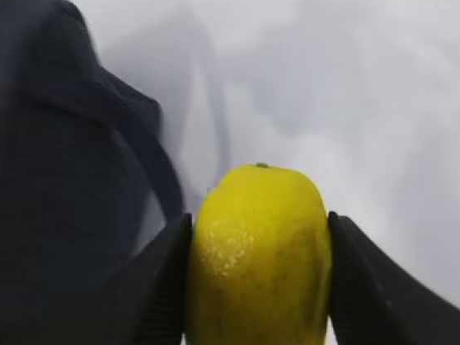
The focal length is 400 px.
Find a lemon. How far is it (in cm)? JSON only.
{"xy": [260, 264], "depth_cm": 9.7}
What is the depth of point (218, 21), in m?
0.362
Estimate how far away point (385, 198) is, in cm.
31.2
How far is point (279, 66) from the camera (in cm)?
34.6
